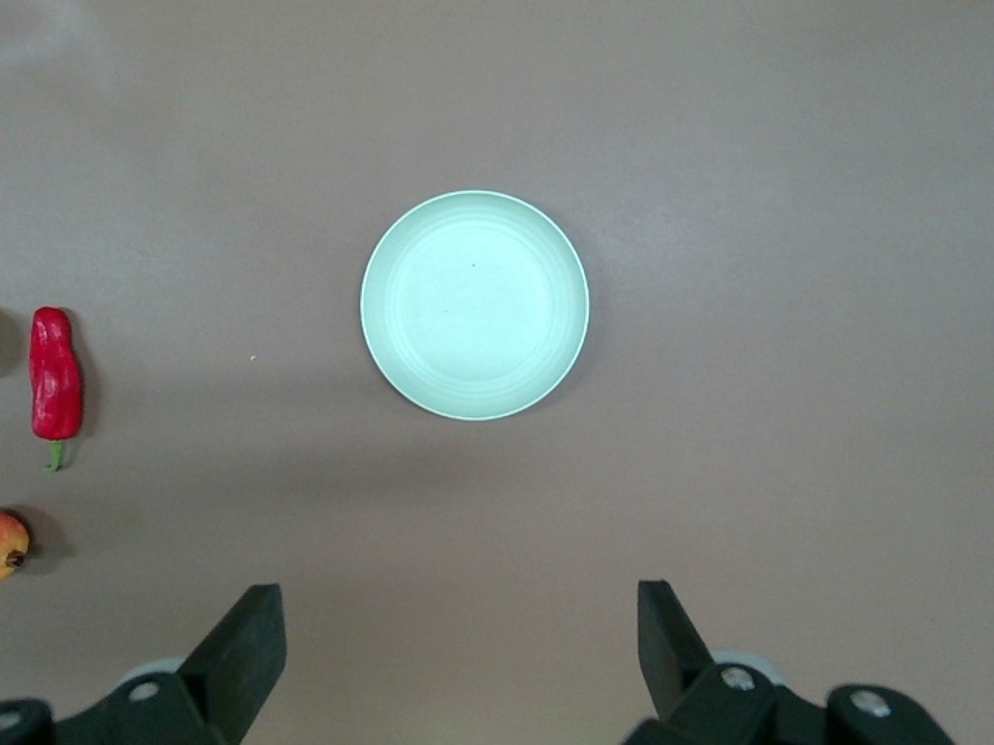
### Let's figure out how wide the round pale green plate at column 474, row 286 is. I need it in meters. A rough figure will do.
My estimate is 0.23 m.

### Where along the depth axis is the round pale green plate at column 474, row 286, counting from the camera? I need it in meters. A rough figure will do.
0.61 m or so.

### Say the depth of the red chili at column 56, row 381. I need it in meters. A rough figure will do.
The depth is 0.60 m.

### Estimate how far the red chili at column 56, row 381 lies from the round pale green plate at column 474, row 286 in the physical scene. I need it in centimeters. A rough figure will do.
Somewhere around 43 cm.

